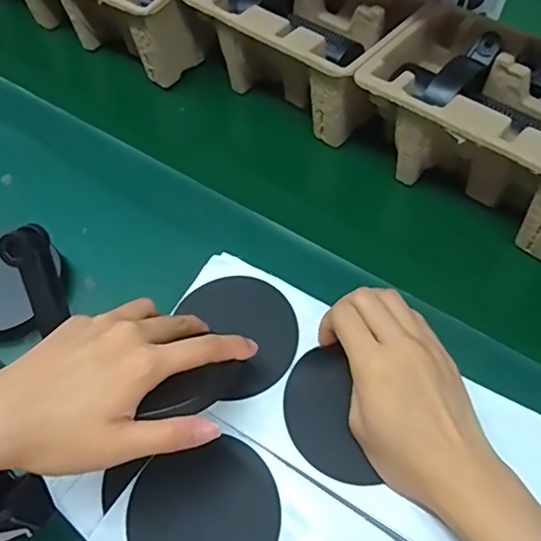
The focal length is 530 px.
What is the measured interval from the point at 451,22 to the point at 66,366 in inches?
17.90

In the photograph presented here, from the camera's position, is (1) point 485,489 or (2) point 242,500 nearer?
(1) point 485,489

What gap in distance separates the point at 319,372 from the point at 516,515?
0.441 ft

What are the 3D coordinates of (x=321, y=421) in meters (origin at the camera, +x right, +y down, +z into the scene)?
(0.033, 0.098, 0.354)

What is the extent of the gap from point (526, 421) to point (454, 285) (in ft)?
0.719

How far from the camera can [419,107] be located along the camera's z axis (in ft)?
1.431

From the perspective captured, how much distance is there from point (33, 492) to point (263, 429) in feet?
0.483

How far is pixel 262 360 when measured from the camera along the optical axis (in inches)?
14.73

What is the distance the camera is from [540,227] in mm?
445

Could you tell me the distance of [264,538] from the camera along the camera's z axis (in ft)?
1.084

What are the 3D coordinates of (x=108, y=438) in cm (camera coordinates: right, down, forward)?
(-8.3, 8.6, 27.3)

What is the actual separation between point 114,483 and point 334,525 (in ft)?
0.468

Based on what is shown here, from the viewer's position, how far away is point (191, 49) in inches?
23.90

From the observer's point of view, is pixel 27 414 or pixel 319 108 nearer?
pixel 27 414

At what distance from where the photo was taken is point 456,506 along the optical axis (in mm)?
289

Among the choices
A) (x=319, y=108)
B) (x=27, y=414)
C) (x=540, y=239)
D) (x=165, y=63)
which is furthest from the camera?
(x=165, y=63)

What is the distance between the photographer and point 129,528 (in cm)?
33.6

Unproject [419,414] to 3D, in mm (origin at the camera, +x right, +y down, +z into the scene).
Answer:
(82, 79, 303)

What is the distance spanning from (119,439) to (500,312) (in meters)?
0.391

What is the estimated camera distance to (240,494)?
0.346 meters

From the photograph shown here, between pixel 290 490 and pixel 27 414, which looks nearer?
pixel 27 414

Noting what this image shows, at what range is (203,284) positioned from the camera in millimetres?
411

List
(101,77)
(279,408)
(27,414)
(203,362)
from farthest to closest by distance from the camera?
(101,77) → (279,408) → (203,362) → (27,414)
